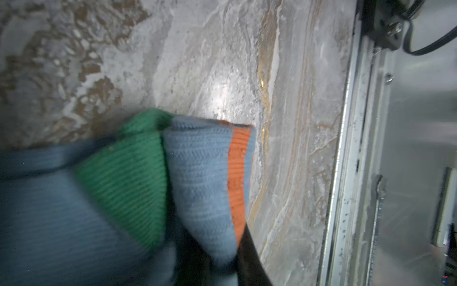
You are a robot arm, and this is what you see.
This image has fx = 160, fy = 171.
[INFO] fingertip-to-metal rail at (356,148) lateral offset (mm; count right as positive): 144
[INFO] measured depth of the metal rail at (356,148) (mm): 174
